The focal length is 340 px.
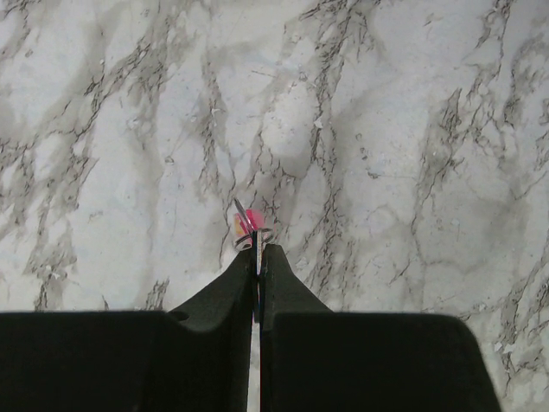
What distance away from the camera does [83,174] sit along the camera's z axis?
29.2 centimetres

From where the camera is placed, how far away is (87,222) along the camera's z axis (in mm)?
291

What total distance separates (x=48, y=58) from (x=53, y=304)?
8.35 inches

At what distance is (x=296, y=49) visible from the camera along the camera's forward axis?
29.8 centimetres

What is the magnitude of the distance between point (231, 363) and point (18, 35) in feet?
1.19

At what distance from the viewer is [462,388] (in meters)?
0.03

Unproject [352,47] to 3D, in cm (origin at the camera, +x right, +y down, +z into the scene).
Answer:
(6.9, -14.0, 29.9)

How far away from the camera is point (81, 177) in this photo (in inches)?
11.49

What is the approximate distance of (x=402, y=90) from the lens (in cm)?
29.9

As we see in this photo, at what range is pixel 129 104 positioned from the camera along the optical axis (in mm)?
294

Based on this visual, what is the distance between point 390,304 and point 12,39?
40.0cm

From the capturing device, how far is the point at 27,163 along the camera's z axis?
0.29 meters

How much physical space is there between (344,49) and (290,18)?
0.06m

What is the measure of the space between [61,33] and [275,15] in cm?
18.6

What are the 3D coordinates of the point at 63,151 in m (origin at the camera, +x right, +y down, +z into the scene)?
(-0.182, -0.047, 0.292)

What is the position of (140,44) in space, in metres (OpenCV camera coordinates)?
(-0.117, -0.140, 0.295)

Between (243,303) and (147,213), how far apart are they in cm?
23.4

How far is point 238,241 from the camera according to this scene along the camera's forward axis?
0.942 feet
